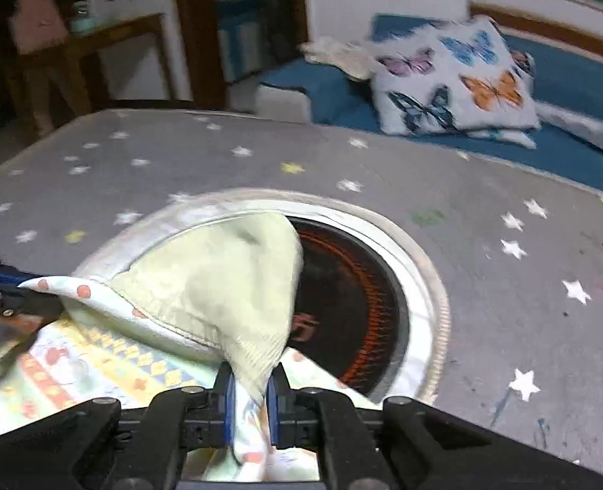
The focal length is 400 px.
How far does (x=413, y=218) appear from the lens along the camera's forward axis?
37.1 cm

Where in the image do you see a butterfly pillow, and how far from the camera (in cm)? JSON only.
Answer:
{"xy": [456, 79], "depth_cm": 127.4}

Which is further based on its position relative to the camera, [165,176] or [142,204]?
[165,176]

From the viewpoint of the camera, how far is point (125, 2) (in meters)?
2.12

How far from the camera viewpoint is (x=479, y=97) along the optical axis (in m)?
1.25

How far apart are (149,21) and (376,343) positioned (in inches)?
98.05

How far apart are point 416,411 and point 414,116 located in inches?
53.54

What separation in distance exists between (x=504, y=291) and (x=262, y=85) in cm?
113.2

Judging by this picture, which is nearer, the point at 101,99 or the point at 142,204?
the point at 142,204

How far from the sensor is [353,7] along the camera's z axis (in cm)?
169.3

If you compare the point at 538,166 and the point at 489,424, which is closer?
the point at 489,424

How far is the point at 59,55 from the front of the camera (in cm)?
166.7

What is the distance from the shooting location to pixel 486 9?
1.60 m

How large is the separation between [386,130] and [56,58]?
171.8 cm

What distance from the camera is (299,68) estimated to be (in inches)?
51.51

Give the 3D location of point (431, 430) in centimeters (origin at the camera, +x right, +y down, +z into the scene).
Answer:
(2.9, 3.9, 7.7)

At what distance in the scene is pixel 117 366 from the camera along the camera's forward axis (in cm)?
16.8

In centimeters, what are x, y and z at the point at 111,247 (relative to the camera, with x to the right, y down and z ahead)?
(-17.9, 0.1, 35.2)
